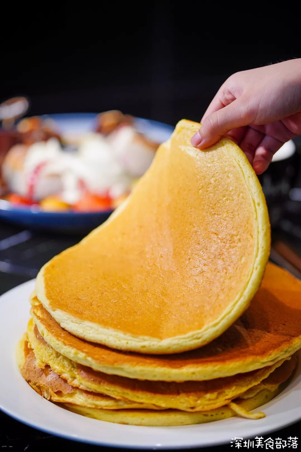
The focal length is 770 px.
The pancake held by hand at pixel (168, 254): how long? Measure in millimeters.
170mm

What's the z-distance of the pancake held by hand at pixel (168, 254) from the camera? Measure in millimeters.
567mm

